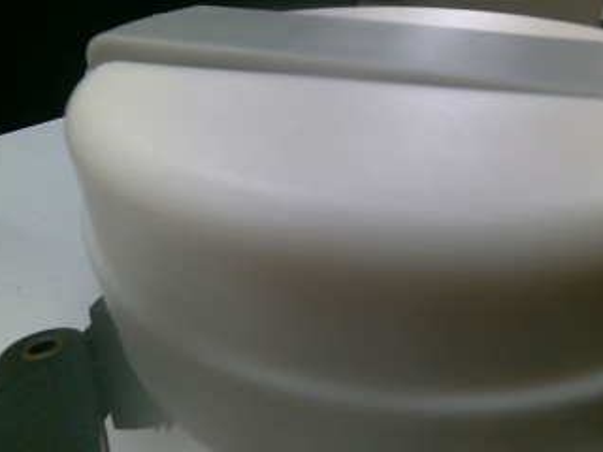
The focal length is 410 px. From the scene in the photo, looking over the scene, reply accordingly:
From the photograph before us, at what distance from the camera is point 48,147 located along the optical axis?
13.94 inches

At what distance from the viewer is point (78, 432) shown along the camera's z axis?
0.053 metres

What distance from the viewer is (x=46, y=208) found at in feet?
0.905

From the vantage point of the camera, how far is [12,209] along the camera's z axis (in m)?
0.275

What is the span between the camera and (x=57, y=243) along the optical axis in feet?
0.797

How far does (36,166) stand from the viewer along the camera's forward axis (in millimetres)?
326

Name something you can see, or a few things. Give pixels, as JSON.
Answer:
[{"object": "lid", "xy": [398, 215]}]

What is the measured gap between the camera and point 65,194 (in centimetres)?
28.8

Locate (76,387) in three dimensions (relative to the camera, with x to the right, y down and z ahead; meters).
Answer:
(-0.032, 0.023, 0.059)

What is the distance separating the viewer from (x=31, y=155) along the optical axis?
13.55 inches
